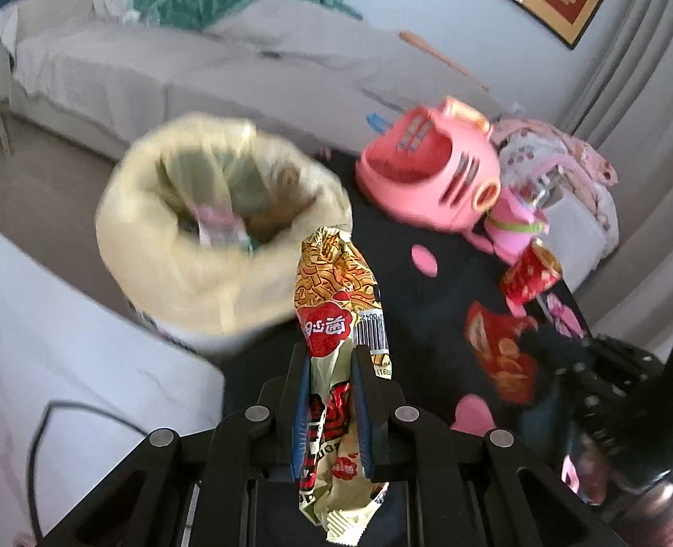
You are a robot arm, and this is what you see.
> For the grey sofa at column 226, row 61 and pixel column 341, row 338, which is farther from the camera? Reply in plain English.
The grey sofa at column 226, row 61, I'd say.
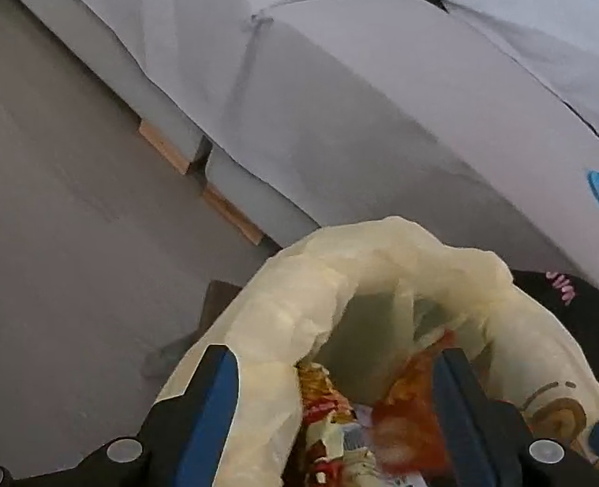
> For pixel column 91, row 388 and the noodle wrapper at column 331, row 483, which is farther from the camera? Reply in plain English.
Pixel column 91, row 388, I'd say.
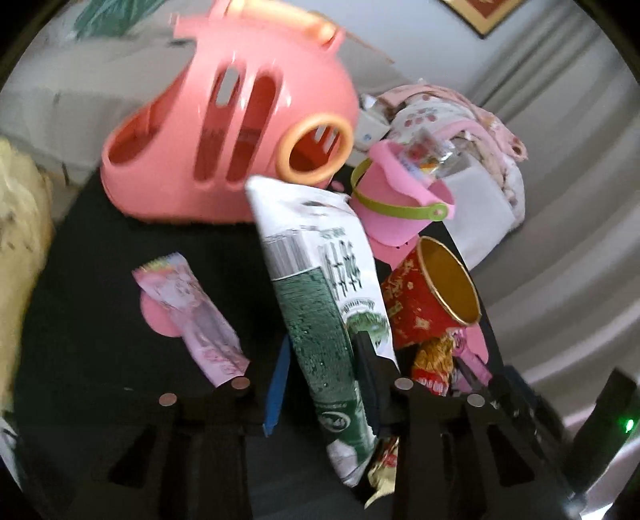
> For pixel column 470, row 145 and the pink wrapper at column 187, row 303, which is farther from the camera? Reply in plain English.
Pixel column 470, row 145, I'd say.
